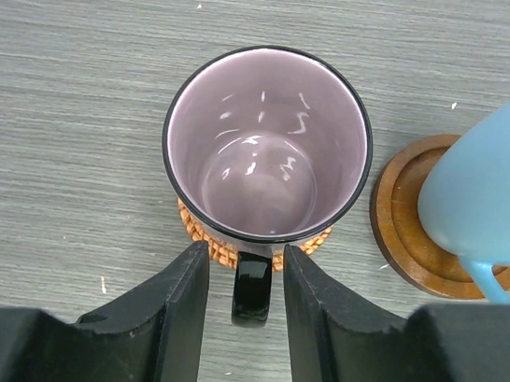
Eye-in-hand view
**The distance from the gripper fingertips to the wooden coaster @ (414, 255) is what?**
132 mm

